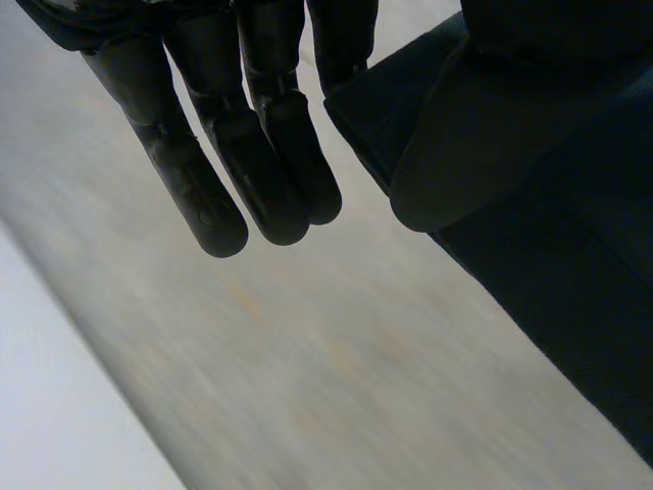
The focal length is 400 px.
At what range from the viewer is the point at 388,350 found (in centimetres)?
51.5

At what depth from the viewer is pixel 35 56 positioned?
777 mm

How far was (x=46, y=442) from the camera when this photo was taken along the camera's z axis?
583mm

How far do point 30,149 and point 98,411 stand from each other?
0.489m

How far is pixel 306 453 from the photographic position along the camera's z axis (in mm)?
503

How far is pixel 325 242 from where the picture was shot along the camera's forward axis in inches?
22.48

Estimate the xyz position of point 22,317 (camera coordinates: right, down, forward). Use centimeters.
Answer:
(-48.2, 11.0, 62.8)

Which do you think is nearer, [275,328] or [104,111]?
[275,328]

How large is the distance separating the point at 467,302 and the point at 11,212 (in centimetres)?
77.7

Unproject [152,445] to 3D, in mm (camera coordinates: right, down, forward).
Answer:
(-244, 275, 554)

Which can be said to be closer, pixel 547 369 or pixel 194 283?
pixel 547 369

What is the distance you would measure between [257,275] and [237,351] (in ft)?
0.363

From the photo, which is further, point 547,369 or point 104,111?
point 104,111

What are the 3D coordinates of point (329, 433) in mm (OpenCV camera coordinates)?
(2, 234, 504)

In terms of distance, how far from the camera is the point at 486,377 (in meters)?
0.484

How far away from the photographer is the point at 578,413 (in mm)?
454

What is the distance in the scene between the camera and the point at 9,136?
746mm

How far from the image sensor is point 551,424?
1.497ft

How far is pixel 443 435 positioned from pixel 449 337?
0.380 ft

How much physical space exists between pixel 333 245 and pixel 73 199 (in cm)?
46.3

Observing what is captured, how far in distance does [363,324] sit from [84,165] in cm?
55.2
